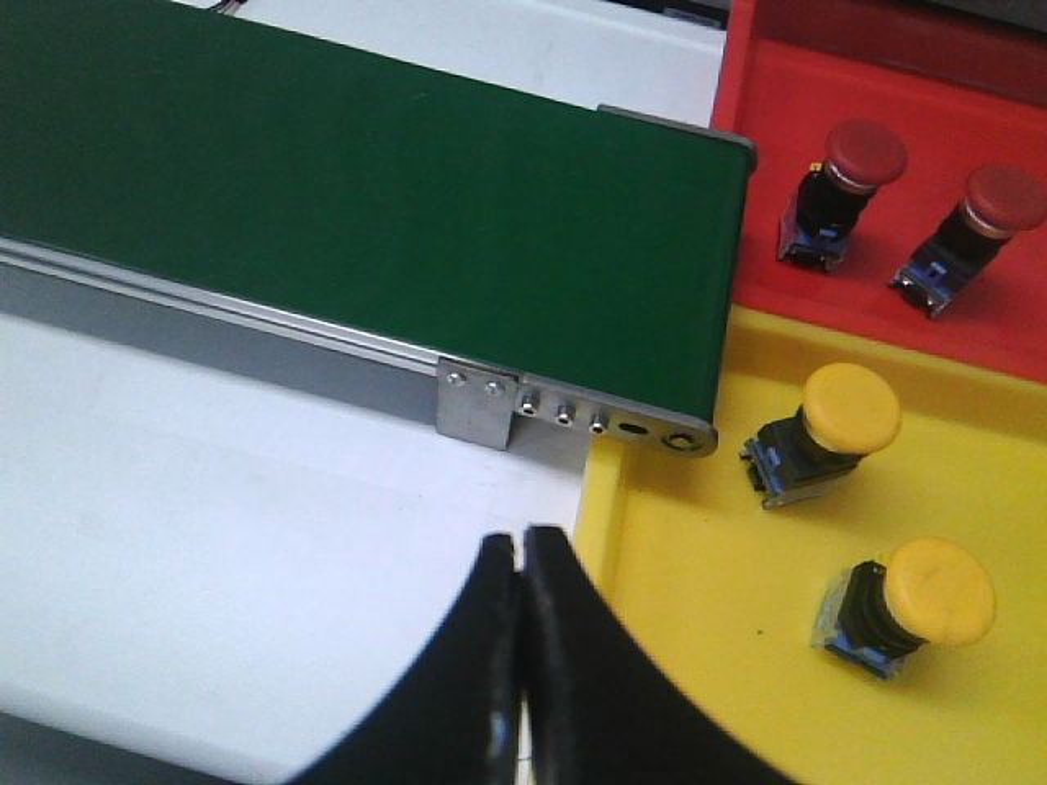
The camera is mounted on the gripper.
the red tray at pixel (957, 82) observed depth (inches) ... 20.2
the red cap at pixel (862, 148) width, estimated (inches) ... 1.5
